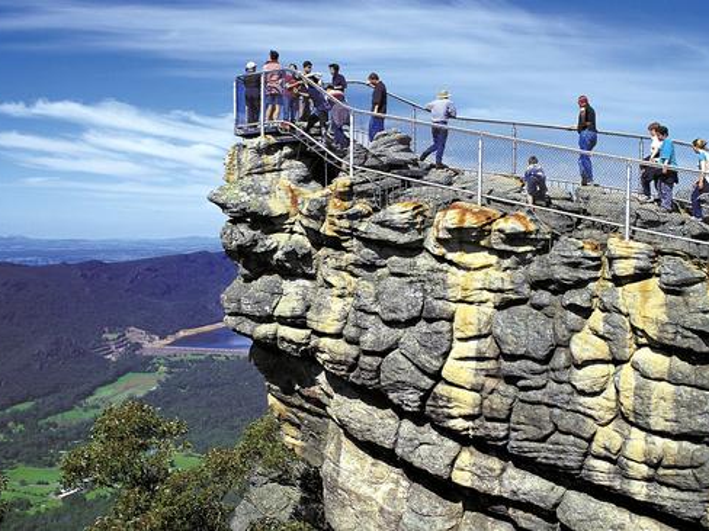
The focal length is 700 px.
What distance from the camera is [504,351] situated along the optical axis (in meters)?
17.5

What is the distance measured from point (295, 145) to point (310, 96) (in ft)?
5.78

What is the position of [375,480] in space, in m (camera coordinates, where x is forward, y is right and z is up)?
(20.94, 0.63, -6.42)

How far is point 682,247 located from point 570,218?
3038 millimetres

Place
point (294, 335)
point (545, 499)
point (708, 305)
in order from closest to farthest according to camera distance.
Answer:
point (708, 305)
point (545, 499)
point (294, 335)

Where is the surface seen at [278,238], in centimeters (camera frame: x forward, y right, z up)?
(2323, -250, 88)

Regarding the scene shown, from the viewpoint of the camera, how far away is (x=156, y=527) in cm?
2177

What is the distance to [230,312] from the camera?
25591 millimetres

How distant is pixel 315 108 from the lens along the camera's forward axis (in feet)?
80.1

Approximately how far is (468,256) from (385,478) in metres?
7.39

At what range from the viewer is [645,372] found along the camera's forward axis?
50.9 ft

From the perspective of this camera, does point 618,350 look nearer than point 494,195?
Yes

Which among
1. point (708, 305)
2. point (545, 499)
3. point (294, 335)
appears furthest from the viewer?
point (294, 335)

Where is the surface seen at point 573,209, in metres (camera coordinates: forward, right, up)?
(19.16, 6.01, 1.54)

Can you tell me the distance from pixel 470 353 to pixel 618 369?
3661 millimetres

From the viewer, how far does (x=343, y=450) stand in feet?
72.2

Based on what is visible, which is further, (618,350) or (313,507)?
(313,507)

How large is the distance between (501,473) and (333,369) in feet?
18.7

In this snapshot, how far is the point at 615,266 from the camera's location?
622 inches

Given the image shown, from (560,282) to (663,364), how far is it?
3.00 m

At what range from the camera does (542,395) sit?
675 inches

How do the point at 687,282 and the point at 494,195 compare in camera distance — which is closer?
the point at 687,282

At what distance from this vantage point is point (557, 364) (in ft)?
55.4
